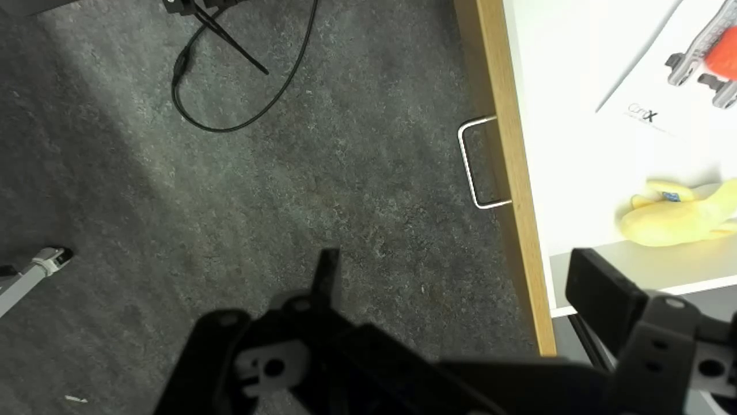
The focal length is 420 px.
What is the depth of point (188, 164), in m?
1.416
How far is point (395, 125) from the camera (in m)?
1.274
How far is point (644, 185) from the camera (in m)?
0.479
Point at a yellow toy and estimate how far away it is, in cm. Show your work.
Position in the image: (671, 225)
Edge pixels: (676, 183), (678, 244)
Size in the image = sqrt((678 - 676)^2 + (244 - 183)^2) = 61 px
Actual size: about 6.7 cm
Distance from the camera = focal length * actual size / size in the image = 420 * 6.7 / 61 = 46.1 cm
